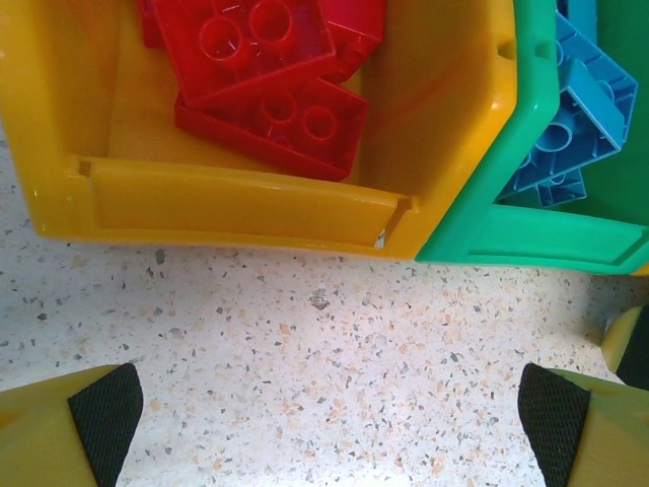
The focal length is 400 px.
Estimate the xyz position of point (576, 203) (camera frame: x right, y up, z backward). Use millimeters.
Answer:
(134, 21, -209)

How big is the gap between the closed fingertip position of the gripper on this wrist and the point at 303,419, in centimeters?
7.4

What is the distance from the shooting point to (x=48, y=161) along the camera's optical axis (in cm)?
9.1

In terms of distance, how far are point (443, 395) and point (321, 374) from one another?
61 millimetres

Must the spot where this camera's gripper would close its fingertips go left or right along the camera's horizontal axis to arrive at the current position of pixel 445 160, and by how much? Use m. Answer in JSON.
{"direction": "right", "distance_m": 0.035}

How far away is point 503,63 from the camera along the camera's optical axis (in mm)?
106

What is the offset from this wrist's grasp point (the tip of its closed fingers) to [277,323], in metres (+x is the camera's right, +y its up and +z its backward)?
(-0.020, 0.002, -0.064)

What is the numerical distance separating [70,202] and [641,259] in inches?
8.89

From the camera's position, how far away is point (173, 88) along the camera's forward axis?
0.484 ft

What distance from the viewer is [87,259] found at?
13.6 cm

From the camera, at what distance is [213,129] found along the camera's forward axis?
0.137 metres

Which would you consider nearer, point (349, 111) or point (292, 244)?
point (292, 244)

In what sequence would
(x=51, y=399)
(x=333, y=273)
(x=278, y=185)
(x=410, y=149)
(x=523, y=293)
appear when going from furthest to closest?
1. (x=523, y=293)
2. (x=333, y=273)
3. (x=410, y=149)
4. (x=278, y=185)
5. (x=51, y=399)

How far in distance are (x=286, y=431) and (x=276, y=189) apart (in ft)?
0.324

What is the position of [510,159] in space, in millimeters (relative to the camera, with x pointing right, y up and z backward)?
(56, 25, -118)

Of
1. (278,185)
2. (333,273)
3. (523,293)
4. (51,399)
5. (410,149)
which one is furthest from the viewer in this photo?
(523,293)

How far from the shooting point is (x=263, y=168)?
0.499 ft

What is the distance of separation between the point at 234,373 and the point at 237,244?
56 mm

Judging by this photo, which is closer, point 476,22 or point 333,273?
point 476,22

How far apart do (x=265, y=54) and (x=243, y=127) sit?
2.5 centimetres

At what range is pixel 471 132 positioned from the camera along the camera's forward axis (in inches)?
4.36

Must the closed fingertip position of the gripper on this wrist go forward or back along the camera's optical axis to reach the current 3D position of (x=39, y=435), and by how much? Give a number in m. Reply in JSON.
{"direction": "back", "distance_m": 0.031}

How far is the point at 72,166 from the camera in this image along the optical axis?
0.095 metres

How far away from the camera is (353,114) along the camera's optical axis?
0.501 feet

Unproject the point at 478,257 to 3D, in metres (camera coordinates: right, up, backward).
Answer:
(0.059, -0.005, -0.152)

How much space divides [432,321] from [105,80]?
6.33 inches

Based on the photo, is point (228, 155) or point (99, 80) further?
point (228, 155)
